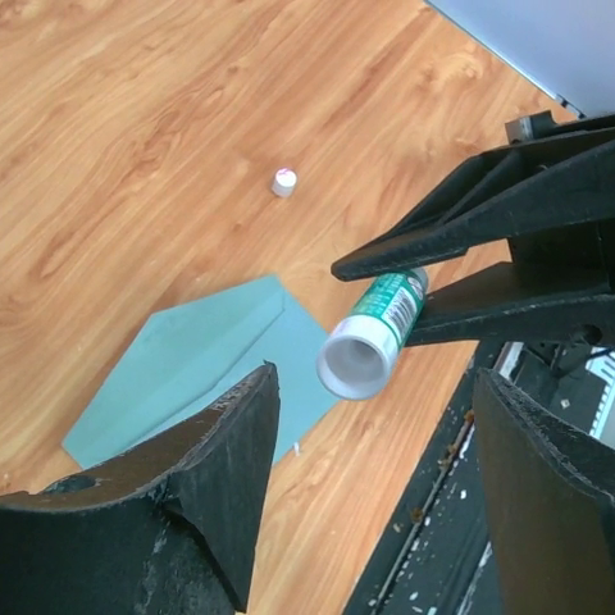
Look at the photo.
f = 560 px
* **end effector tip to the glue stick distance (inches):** 0.4
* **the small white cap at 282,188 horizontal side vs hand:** left
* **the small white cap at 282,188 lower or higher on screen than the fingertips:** higher
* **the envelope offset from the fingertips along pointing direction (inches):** 8.0
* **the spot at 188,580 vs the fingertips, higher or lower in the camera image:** lower
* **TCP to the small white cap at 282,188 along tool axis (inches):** 13.8
